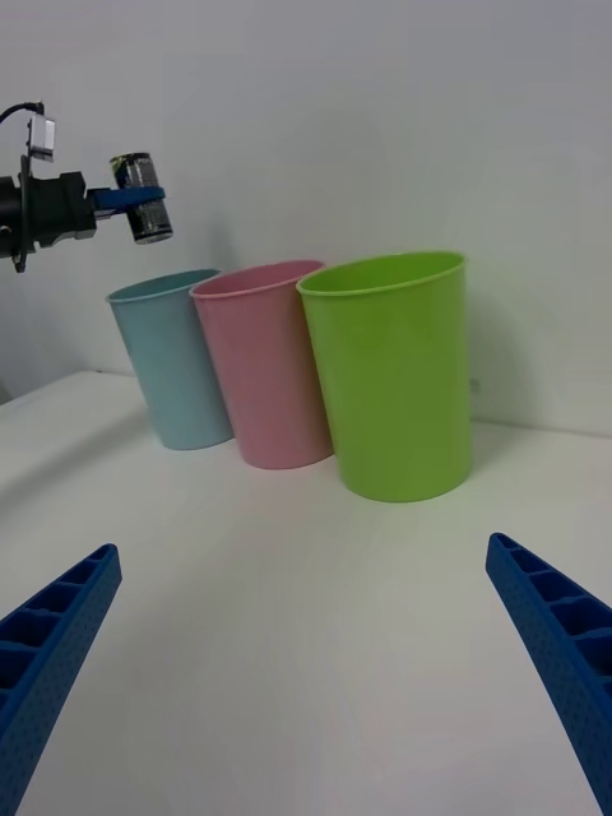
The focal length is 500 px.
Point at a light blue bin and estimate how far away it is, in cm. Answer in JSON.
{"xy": [171, 362], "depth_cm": 62.7}
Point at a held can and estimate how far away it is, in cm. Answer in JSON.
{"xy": [149, 221], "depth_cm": 56.4}
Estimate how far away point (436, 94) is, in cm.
45.4
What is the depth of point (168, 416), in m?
0.67
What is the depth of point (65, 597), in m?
0.13
